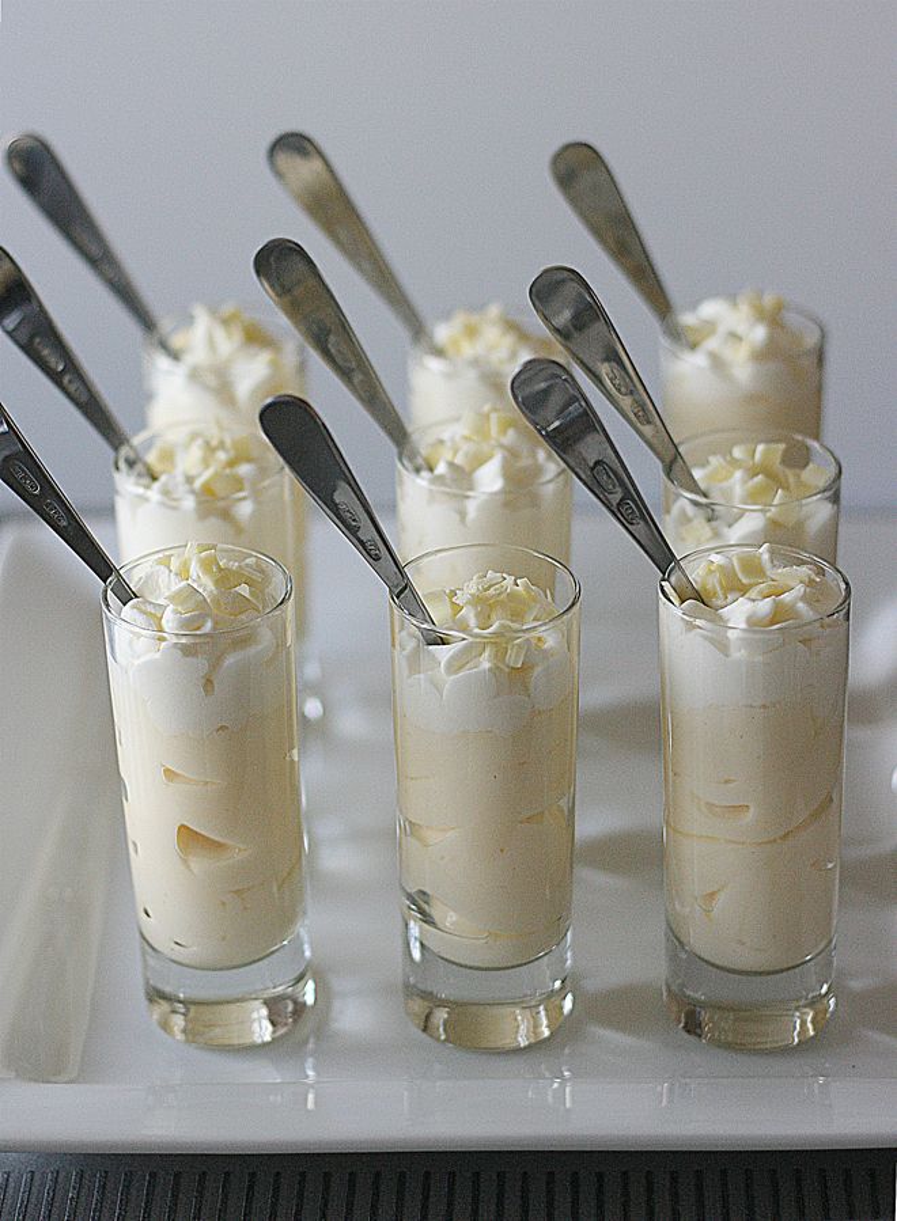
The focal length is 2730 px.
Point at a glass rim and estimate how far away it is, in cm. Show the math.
Location: (479, 632)
Endpoints: (389, 599), (581, 592)
Size in pixels = sqrt((581 - 389)**2 + (599 - 592)**2) = 192 px
Physical size ~ 3.9 cm
Depth = focal length * physical size / size in pixels = 2730 * 3.9 / 192 = 55.5 cm
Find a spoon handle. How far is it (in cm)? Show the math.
Location: (593, 459)
Endpoints: (525, 364), (699, 600)
Size in pixels = sqrt((699 - 525)**2 + (600 - 364)**2) = 293 px
Physical size ~ 6.1 cm
Depth = focal length * physical size / size in pixels = 2730 * 6.1 / 293 = 56.8 cm
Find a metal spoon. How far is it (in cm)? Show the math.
Location: (337, 495)
Endpoints: (272, 399), (441, 641)
Size in pixels = sqrt((441 - 272)**2 + (641 - 399)**2) = 295 px
Physical size ~ 6.1 cm
Depth = focal length * physical size / size in pixels = 2730 * 6.1 / 295 = 56.5 cm
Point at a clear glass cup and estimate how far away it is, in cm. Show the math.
Location: (485, 810)
Endpoints: (485, 545), (485, 1046)
Size in pixels = 1046 - 545 = 501 px
Physical size ~ 10.5 cm
Depth = focal length * physical size / size in pixels = 2730 * 10.5 / 501 = 57.2 cm
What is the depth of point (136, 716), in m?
0.57
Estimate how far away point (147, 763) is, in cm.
57.0
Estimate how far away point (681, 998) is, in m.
0.59
